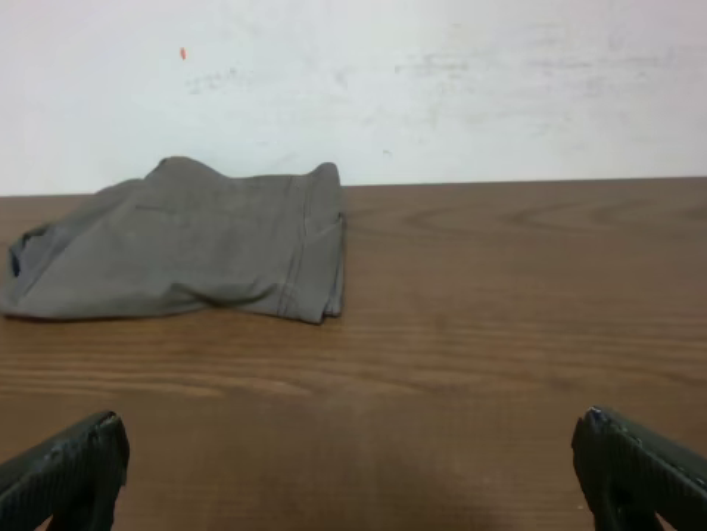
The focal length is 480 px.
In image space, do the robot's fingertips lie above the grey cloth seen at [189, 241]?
no
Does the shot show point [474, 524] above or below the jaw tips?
below
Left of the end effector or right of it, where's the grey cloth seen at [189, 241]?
left
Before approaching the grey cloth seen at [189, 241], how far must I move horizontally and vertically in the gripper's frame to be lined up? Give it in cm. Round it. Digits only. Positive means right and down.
(-15, 10)
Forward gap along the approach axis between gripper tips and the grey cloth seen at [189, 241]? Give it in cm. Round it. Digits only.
33
